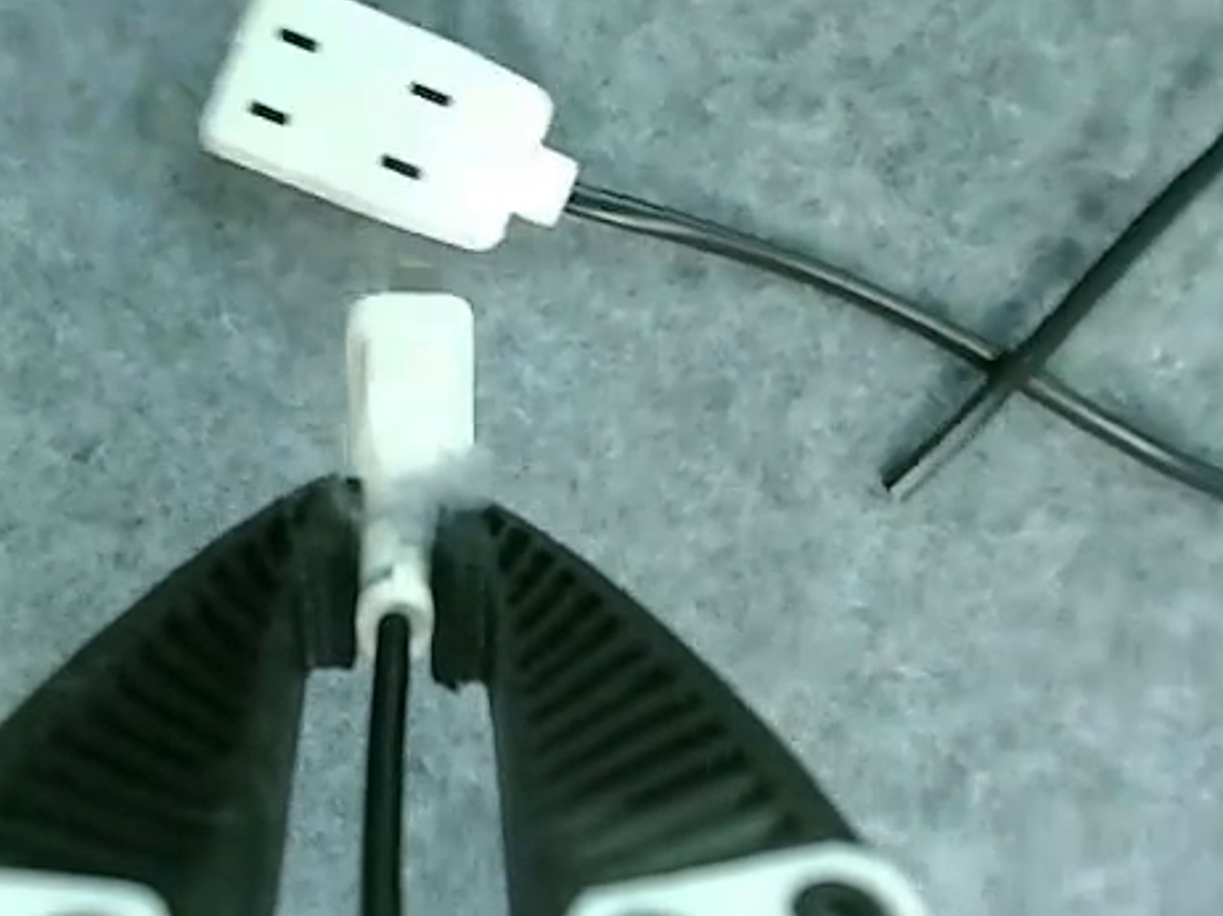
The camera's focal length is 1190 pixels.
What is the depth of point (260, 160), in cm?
18.1
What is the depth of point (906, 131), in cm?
19.8
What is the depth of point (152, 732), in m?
0.091
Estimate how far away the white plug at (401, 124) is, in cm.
18.2
